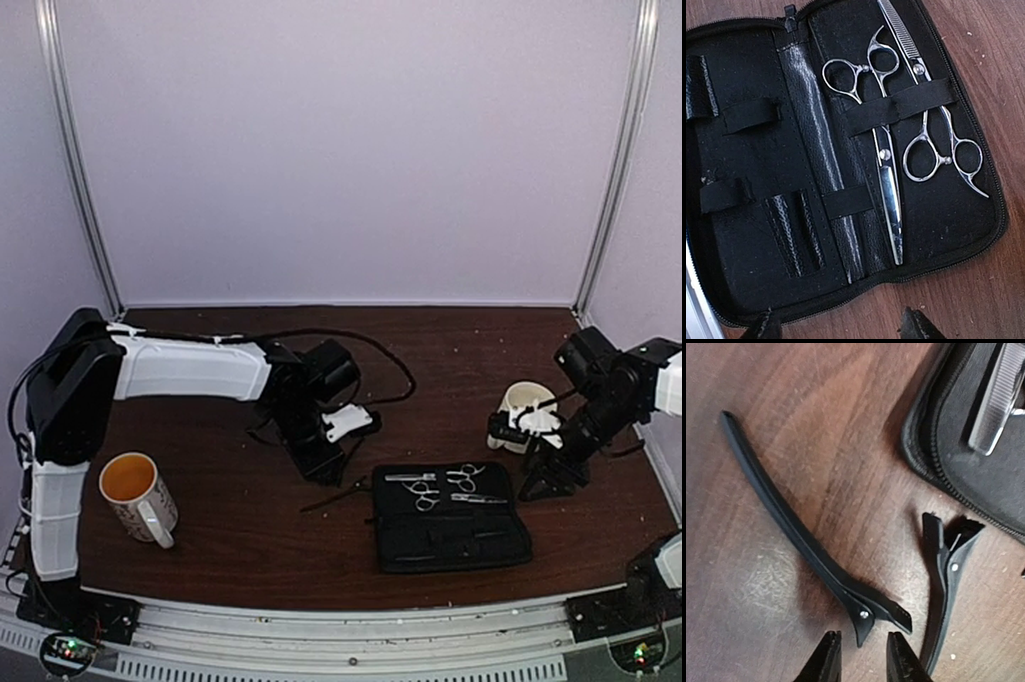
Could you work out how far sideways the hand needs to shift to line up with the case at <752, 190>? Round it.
Left 6 centimetres.

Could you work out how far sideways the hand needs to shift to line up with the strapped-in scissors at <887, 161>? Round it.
Right 3 centimetres.

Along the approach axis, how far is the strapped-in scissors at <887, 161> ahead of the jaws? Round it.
About 10 centimetres.

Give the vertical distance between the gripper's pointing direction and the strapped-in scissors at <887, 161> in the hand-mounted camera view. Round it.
Up 3 centimetres.

